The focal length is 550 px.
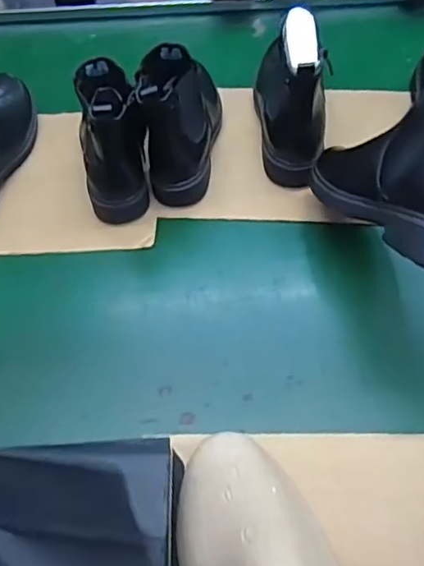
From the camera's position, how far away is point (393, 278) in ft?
1.997

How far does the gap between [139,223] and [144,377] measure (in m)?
0.202

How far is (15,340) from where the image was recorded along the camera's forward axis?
0.628 m

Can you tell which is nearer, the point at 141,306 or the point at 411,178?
the point at 411,178

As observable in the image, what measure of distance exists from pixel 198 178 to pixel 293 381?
27.5 centimetres

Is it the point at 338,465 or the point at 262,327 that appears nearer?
the point at 338,465

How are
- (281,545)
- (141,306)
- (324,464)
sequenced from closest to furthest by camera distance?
(281,545) < (324,464) < (141,306)

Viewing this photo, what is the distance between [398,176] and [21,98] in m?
0.520

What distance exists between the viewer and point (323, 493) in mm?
465

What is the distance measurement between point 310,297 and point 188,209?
7.52 inches

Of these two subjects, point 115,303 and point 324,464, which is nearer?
point 324,464

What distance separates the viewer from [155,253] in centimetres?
65.7

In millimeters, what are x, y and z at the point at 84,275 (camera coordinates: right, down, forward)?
(-149, -11, 659)

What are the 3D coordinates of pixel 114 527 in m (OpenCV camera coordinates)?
(-0.058, 0.146, 0.347)

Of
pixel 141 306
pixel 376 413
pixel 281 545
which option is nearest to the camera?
pixel 281 545

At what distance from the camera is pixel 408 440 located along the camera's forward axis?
0.477m

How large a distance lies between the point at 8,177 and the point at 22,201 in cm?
4.3

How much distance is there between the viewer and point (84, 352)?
0.608 metres

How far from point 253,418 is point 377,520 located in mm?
139

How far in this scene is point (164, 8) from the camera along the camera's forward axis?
0.933 m

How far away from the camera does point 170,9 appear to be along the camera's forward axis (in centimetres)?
93.2

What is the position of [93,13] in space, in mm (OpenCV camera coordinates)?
(-201, -459, 915)

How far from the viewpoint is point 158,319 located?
2.006 feet
